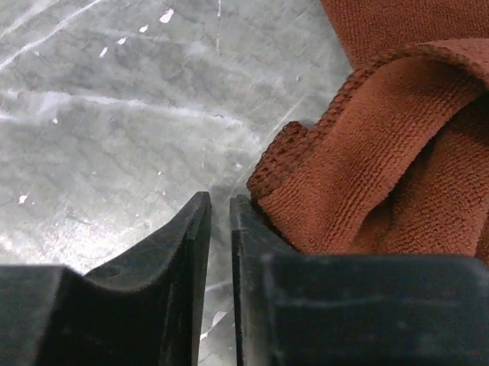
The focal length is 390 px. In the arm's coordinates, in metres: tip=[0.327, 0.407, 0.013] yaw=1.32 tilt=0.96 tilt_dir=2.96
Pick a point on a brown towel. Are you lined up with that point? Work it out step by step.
Brown towel: at (446, 162)
Going straight down, the gripper lands at: (221, 203)
Gap right in the picture ≈ 0.075 m
Gap up in the picture ≈ 0.014 m
Picture right, in the arm's axes = (cos(yaw), sin(yaw)) = (cos(1.32), sin(1.32)) = (0.248, 0.969)
Picture up, in the arm's axes = (-sin(yaw), cos(yaw)) = (-0.969, 0.248)
Move = gap right × picture right + gap up × picture up = 0.075 × (0.248, 0.969) + 0.014 × (-0.969, 0.248) = (0.005, 0.076) m
Goal = tip + move = (0.327, 0.407) + (0.005, 0.076) = (0.332, 0.483) m
Distance to move = √(0.005² + 0.076²) = 0.076 m
Lined up (within 0.02 m)? 0.076 ≥ 0.02, so no
